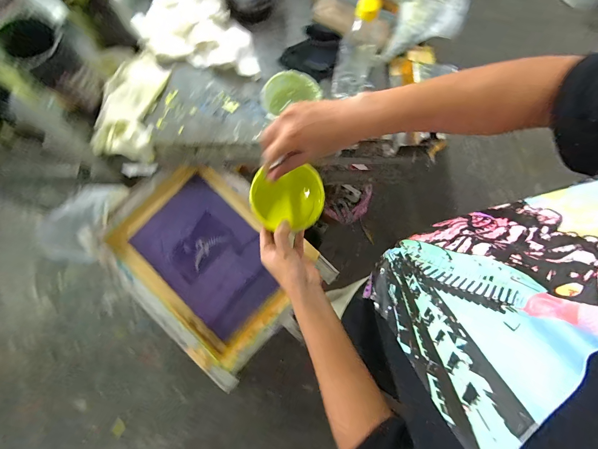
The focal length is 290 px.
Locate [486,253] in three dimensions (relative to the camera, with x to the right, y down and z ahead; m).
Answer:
(0.189, 0.029, 0.291)

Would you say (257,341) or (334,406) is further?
(257,341)

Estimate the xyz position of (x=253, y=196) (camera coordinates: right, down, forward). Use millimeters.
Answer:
(-71, -44, 450)

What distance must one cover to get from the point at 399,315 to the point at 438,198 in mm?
1201

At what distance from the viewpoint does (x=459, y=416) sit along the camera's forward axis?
0.684 ft

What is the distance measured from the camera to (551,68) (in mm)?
316

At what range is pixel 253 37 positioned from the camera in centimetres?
68.7

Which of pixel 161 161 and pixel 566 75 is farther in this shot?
pixel 161 161

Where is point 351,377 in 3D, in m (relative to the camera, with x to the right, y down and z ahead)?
(0.072, 0.207, 0.392)

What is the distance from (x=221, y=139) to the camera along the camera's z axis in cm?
63.5

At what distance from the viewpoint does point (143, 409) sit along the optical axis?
1.409m

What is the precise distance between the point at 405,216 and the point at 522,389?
1332 mm

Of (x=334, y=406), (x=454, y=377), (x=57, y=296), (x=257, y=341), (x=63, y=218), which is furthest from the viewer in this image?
(x=57, y=296)

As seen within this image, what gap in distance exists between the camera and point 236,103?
650 millimetres

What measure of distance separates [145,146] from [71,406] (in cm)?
140.1

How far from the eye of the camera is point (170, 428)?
1.230 meters

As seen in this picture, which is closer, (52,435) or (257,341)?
(257,341)

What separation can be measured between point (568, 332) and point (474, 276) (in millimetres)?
105

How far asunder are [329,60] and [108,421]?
173.7 cm

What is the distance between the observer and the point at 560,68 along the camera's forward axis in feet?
1.038

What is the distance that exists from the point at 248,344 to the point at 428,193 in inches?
43.91

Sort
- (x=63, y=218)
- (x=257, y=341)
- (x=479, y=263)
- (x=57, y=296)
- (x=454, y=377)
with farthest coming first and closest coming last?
(x=57, y=296) > (x=63, y=218) > (x=257, y=341) > (x=479, y=263) > (x=454, y=377)

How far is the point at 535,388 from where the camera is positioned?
0.183 meters
